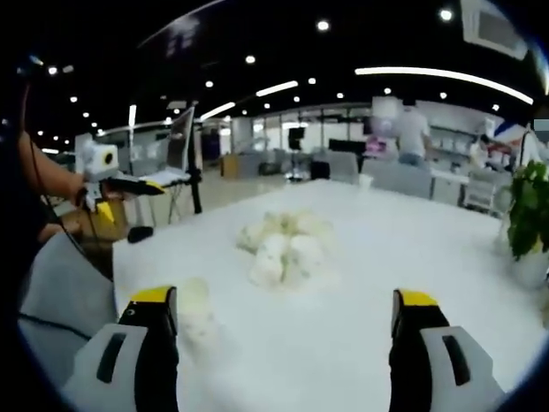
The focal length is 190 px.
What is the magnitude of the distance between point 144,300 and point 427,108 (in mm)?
5243

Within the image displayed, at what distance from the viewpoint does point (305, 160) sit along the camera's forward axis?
191.89 inches

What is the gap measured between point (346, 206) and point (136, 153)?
5879 mm

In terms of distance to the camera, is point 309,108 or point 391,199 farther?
point 309,108

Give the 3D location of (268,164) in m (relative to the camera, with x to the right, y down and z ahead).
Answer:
(-0.178, -1.190, 5.234)

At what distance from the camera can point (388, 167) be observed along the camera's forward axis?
943mm

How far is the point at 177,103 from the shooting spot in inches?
172.71

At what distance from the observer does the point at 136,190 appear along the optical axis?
32.0cm

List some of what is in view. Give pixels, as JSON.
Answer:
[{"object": "lone cup", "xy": [194, 314]}]

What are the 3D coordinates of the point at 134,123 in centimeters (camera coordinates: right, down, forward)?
(-420.1, -246.1, 404.2)

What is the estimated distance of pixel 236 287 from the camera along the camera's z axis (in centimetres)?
31.3

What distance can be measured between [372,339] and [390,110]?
17.246ft

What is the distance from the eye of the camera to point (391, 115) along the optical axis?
3.735 meters

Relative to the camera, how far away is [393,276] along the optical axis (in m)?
0.301

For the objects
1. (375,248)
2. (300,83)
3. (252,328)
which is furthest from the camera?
(300,83)

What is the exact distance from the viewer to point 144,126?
4.296 meters

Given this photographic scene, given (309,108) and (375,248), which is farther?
(309,108)

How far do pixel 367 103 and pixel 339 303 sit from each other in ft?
17.808
